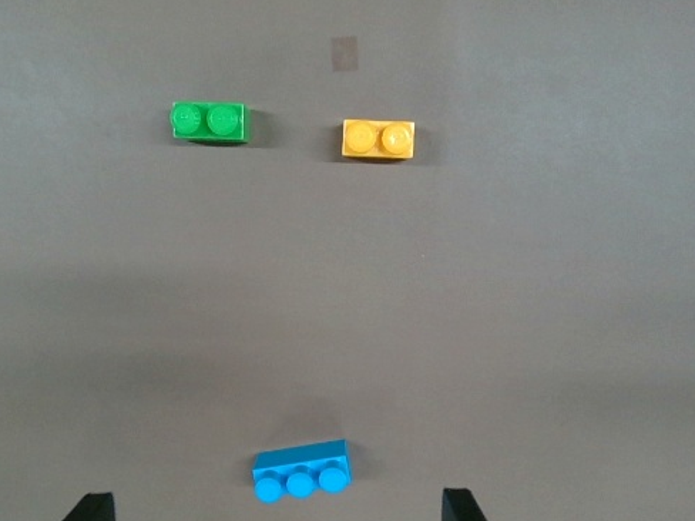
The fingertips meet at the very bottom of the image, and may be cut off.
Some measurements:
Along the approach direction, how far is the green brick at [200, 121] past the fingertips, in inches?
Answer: ~13.0 in
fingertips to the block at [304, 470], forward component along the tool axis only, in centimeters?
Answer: ~36.7 cm
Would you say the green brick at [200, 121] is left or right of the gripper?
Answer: Left
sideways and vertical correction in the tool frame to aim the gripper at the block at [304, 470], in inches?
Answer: 0.1 in to the left, 5.7 in down
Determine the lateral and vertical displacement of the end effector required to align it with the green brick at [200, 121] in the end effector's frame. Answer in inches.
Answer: 3.6 in to the left, 7.2 in up
